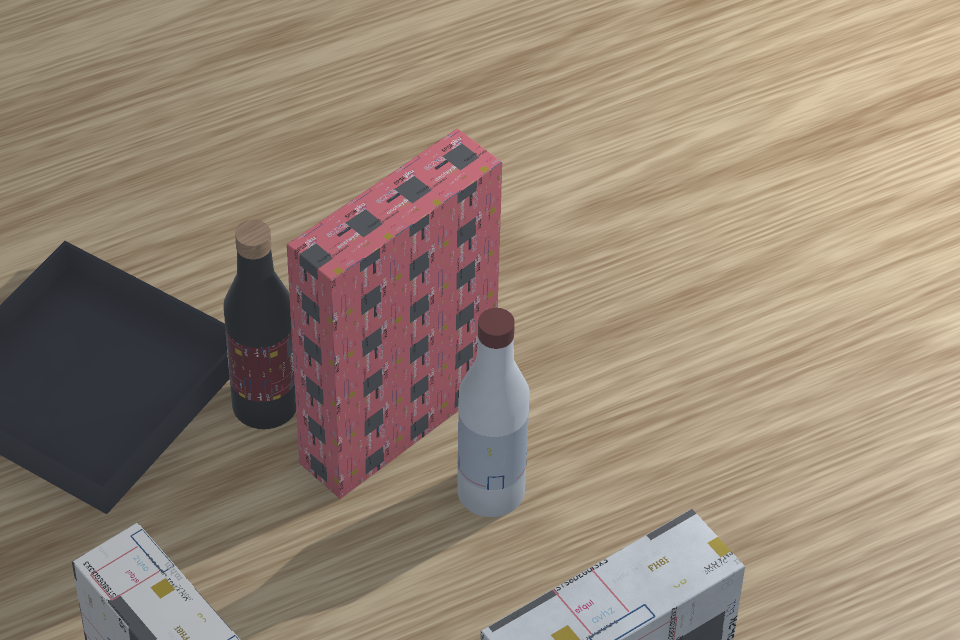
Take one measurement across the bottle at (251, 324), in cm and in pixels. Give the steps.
Real size ~ 5.6 cm
Edges: (225, 326), (290, 322)
Size in the image = sqrt((290 - 225)**2 + (326 - 322)**2) = 65 px
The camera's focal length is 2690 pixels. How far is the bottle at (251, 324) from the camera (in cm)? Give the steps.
Distance = focal length * real size / size in the image = 2690 * 5.6 / 65 = 231.8 cm
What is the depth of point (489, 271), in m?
2.331
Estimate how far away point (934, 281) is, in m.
2.551
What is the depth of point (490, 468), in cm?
231.1
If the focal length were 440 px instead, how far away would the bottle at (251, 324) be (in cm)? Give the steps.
Distance = focal length * real size / size in the image = 440 * 5.6 / 65 = 37.9 cm
